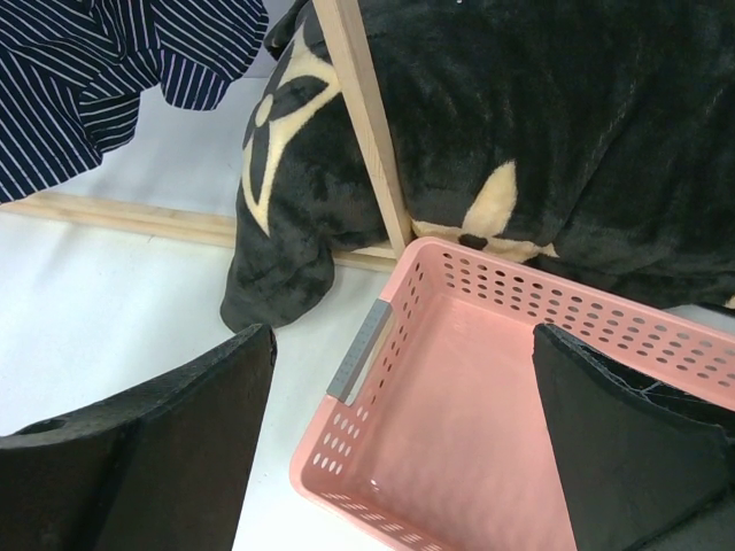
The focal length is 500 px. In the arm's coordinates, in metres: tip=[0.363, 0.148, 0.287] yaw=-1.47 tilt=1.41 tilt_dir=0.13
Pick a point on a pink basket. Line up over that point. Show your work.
Pink basket: pixel (424, 456)
Spot straight below the gripper: (457, 474)
Gap right in the picture: about -0.027 m
Gap up in the picture: about 0.014 m
Picture right, in the arm's axes = (cos(yaw), sin(yaw)) = (cos(-1.47), sin(-1.47)) = (0.101, -0.995)
Picture up, in the arm's axes = (-sin(yaw), cos(yaw)) = (0.995, 0.101)
Move = gap right * picture right + gap up * picture up = -0.027 * (0.101, -0.995) + 0.014 * (0.995, 0.101) = (0.011, 0.028) m
Target = tip + move = (0.363, 0.148) + (0.011, 0.028) = (0.374, 0.176) m
Length of the move = sqrt(0.011^2 + 0.028^2) = 0.030 m
Lined up before moving (within 0.02 m)? 0.030 >= 0.02, so no
